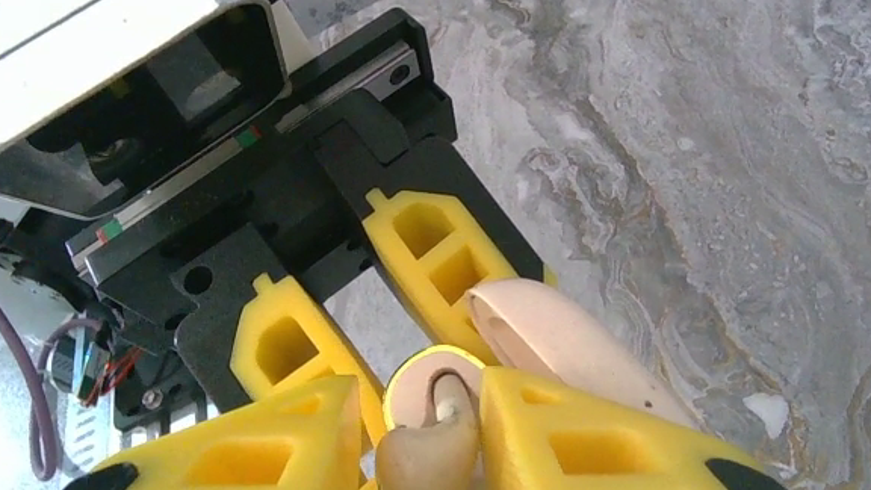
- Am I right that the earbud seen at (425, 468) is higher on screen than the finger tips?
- no
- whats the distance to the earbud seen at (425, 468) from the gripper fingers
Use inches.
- about 0.4 in
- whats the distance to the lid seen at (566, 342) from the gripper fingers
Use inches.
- about 1.0 in
